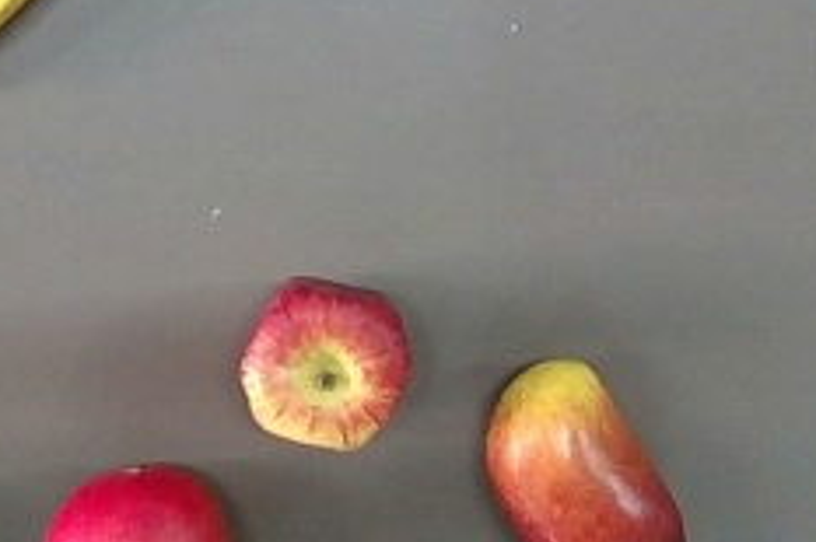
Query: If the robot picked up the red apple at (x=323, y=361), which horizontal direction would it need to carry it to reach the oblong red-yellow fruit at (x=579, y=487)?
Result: Right
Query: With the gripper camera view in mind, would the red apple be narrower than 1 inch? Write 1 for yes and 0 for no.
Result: 0
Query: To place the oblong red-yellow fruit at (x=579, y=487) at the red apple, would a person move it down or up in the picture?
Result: Up
